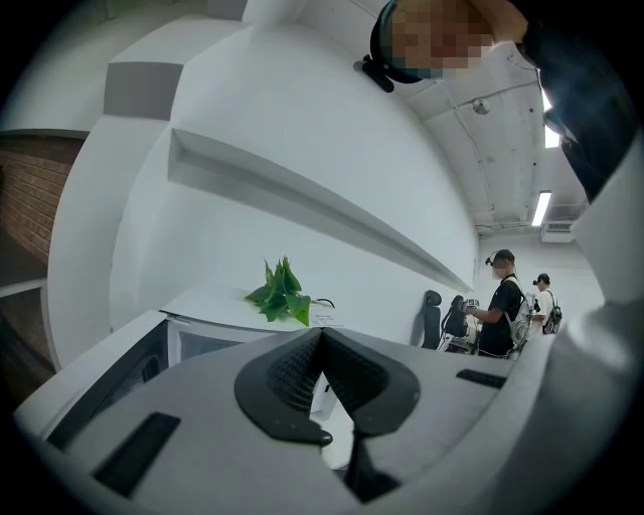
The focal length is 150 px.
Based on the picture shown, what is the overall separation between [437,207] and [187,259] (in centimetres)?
183.7

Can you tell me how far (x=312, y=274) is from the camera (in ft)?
2.551

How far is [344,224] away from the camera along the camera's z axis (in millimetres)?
871

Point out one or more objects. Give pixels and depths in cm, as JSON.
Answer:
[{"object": "green potted plant", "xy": [280, 293], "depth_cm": 31.5}]

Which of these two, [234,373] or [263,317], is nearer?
[234,373]

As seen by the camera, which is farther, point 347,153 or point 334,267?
point 334,267

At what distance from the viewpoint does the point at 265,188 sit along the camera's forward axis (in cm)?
64.7

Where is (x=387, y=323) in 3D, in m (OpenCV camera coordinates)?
(0.531, 0.555, 1.110)

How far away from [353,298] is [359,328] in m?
0.239

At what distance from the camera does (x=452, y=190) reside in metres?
1.536

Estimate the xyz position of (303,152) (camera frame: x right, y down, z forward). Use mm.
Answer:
(-77, -424, 555)

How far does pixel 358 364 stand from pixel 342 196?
67.3 cm

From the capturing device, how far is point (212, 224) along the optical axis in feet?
1.796

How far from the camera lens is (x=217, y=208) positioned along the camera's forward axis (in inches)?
21.81

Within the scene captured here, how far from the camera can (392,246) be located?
3.595 feet

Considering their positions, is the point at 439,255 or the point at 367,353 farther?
the point at 439,255

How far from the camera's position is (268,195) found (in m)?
0.655

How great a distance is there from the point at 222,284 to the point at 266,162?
52.6 cm
